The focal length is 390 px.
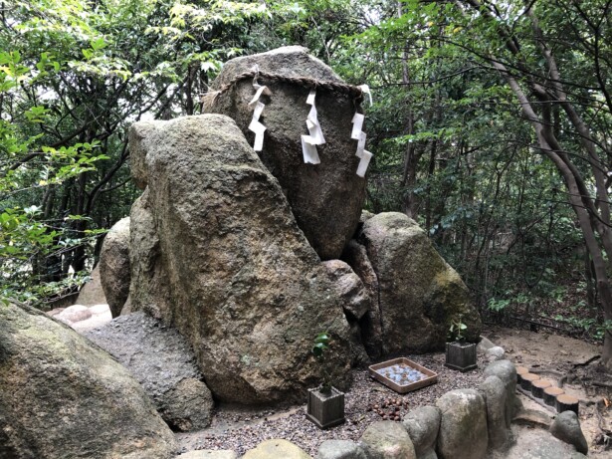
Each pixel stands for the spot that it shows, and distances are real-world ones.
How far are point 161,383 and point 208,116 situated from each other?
2103 millimetres

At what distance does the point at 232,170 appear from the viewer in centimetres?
300

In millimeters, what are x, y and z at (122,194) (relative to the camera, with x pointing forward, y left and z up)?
(10211, 4812, 915)

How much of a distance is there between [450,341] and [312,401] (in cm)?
181

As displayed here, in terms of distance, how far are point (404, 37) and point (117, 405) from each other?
4.17 metres

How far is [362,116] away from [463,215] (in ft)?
10.2

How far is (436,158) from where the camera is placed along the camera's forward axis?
307 inches

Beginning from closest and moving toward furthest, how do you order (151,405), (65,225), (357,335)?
(151,405) → (357,335) → (65,225)

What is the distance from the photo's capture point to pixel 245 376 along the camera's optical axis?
2.73 meters

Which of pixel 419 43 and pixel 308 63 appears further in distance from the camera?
pixel 419 43

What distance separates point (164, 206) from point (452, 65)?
5.44m

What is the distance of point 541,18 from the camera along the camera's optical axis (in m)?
3.92

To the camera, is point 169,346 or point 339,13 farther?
point 339,13

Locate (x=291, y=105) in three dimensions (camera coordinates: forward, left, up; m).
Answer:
(3.64, 0.14, 1.16)

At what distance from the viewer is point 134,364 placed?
113 inches

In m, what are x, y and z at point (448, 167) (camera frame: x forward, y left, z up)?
(6.46, -2.36, 1.03)

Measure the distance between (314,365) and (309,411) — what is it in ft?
1.08

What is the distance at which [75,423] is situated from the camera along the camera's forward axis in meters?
2.06

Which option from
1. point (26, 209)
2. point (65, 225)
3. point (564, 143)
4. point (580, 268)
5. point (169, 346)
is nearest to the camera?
point (26, 209)

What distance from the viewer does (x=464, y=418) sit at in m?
3.03

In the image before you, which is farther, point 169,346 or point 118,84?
point 118,84

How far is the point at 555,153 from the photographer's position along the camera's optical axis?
4.79 m

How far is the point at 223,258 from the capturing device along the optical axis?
2852 millimetres
